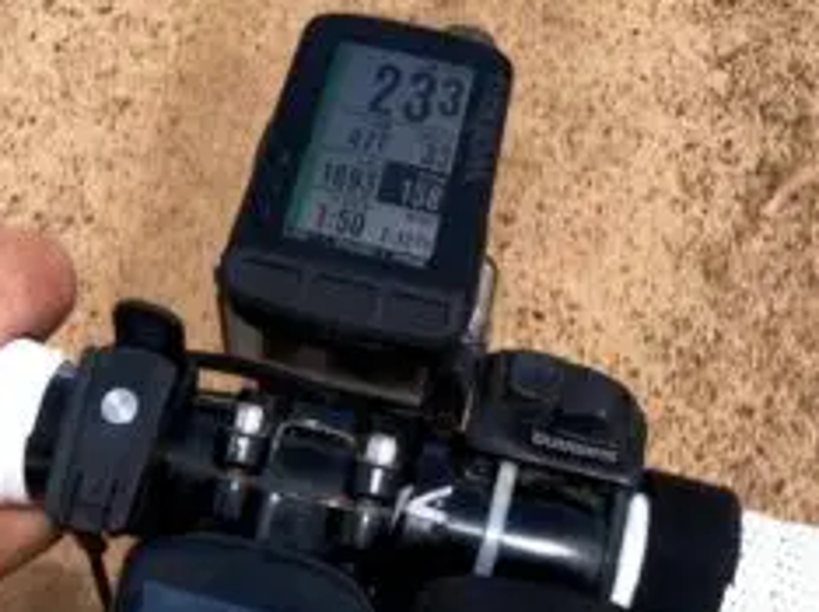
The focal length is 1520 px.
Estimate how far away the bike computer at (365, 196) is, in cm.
38.4
